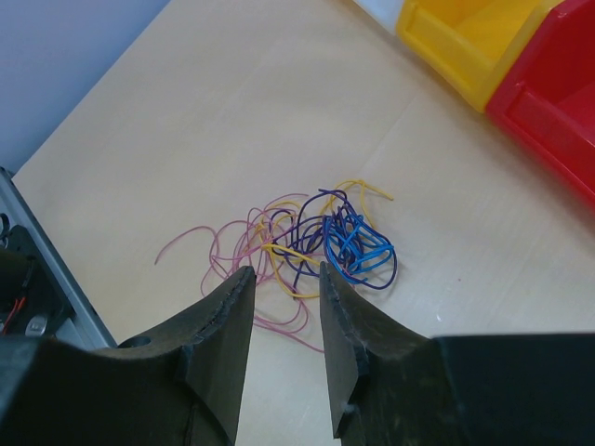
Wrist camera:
<question>To tow the red bin at (542, 104) toward the nearer side edge of the picture, do you pull it right?
1: yes
2: no</question>
<answer>1</answer>
<question>When adding a border on one side to centre the yellow bin at (490, 32), which side gets the border, left or right?
1: left
2: right</question>
<answer>2</answer>
<question>If the red bin at (542, 104) swapped spots with whatever lies at the centre of the frame, would the centre item head left or right?
1: left
2: right</question>
<answer>2</answer>
